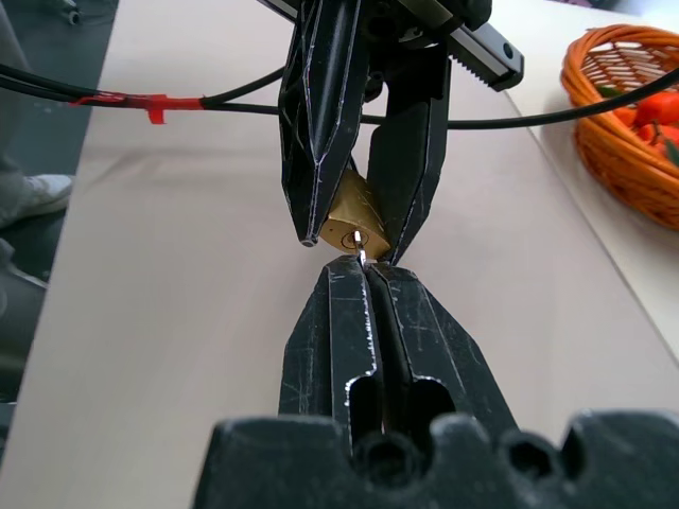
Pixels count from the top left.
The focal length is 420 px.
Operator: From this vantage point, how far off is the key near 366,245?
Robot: 11.9 cm
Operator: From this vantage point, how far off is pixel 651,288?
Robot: 31.5 cm
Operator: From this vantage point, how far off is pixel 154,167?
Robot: 26.3 cm
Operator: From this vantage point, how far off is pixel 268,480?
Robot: 4.6 cm
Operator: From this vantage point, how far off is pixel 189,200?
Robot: 25.6 cm
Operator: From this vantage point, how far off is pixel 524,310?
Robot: 27.5 cm
